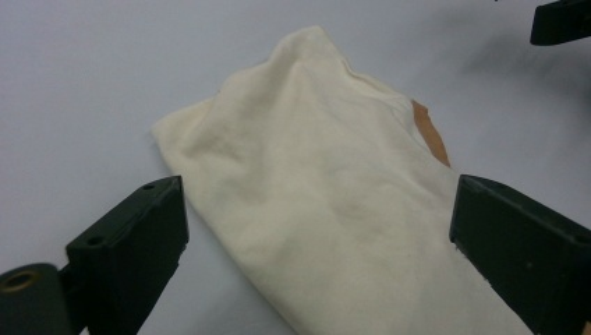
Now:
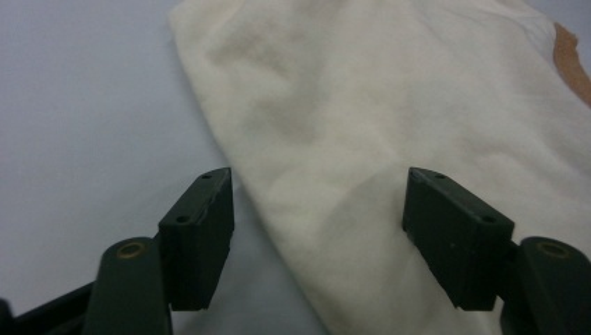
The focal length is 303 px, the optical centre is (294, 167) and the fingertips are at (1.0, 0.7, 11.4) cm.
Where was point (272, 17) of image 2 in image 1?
[225, 124]
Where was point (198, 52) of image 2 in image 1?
[176, 151]
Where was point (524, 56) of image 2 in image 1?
[391, 125]
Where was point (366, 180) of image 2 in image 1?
[305, 218]
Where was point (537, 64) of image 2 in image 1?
[398, 130]
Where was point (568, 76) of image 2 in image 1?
[424, 132]
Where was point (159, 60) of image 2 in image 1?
[146, 159]
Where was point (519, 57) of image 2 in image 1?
[388, 127]
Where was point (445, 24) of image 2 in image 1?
[341, 109]
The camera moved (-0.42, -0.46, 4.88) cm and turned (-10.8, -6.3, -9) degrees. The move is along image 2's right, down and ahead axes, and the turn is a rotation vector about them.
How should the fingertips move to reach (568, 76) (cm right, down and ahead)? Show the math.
Match in image 1: (424, 132)
Lens distortion: small
Without the rotation = (424, 132) rotated by (10.8, 6.3, 9) degrees = (480, 94)
Shift in x = 480 - 568 = -88 px
Pixels from centre = 480 - 294 = 186 px
Depth = (focal length · move right - pixels from centre · move ahead) / shift = (303 · (-0.42) - 186 · 4.88) / (-88) = (-127.26 - 907.68) / (-88) = -1034.94 / (-88) = 11.8 cm
Right of the camera = (x - centre x) · depth / focal length = (568 - 294) · 11.8 / 303 = 10.7 cm
Down from the camera = (y - centre y) · depth / focal length = (76 - 167) · 11.8 / 303 = -3.5 cm
From the fingertips = (right, down, depth) - fingertips = (10.7, -3.5, 11.8) - (1.0, 0.7, 11.4) = (9.7, -4.2, 0.4) cm
Between the fingers? no
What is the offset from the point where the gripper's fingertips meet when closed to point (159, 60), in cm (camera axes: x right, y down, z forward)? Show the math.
Match in image 1: (146, 159)
Lens distortion: small
Without the rotation = (146, 159) rotated by (10.8, 6.3, 9) degrees = (189, 82)
Shift in x = 189 - 159 = 30 px
Pixels from centre = 189 - 294 = -105 px
Depth = (focal length · move right - pixels from centre · move ahead) / shift = (303 · (-0.42) - (-105) · 4.88) / 30 = (-127.26 - (-512.4)) / 30 = 385.14 / 30 = 12.8 cm
Right of the camera = (x - centre x) · depth / focal length = (159 - 294) · 12.8 / 303 = -5.7 cm
Down from the camera = (y - centre y) · depth / focal length = (60 - 167) · 12.8 / 303 = -4.5 cm
From the fingertips = (right, down, depth) - fingertips = (-5.7, -4.5, 12.8) - (1.0, 0.7, 11.4) = (-6.7, -5.2, 1.4) cm
Between the fingers? no
